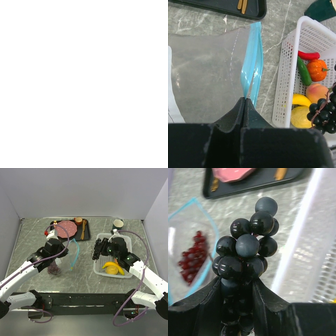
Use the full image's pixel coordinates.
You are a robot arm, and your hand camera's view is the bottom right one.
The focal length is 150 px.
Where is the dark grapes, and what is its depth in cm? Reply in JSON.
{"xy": [246, 247], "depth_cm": 10.9}
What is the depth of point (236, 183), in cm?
44.9
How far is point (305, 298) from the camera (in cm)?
30.4
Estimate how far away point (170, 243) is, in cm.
63.4
